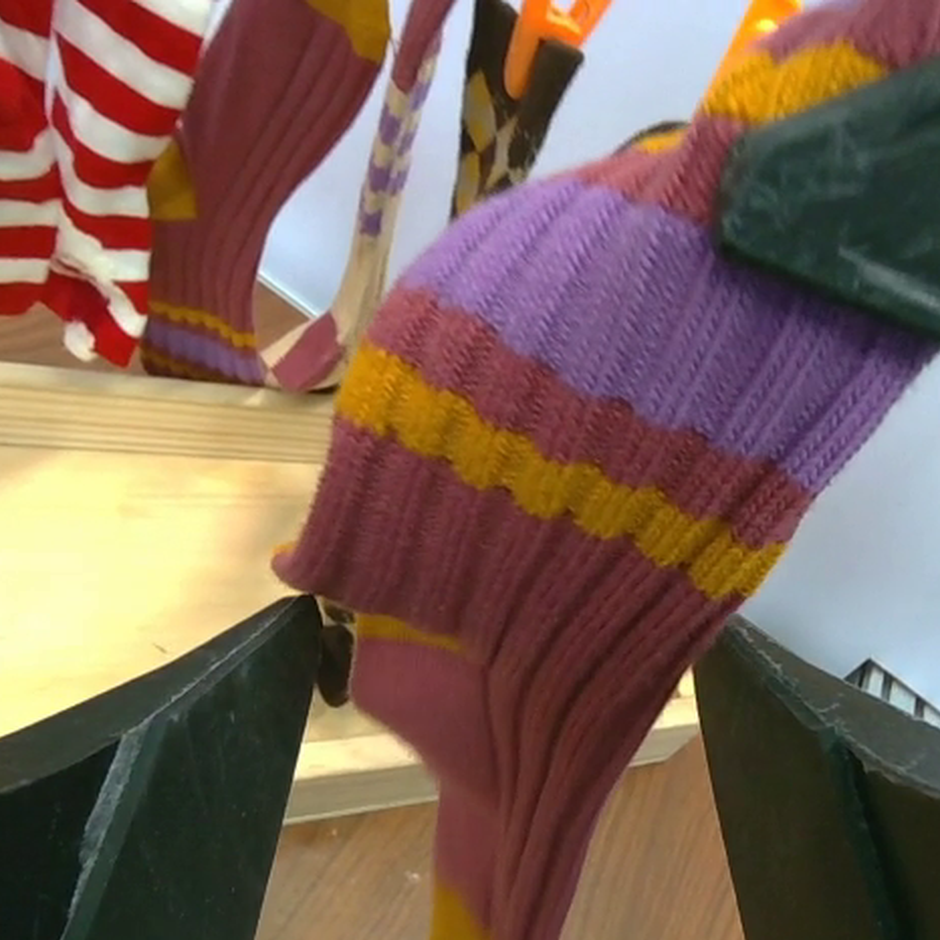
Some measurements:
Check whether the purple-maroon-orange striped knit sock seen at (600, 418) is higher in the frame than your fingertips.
yep
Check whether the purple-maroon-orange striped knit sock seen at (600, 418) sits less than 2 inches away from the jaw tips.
nope
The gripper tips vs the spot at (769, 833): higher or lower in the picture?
higher
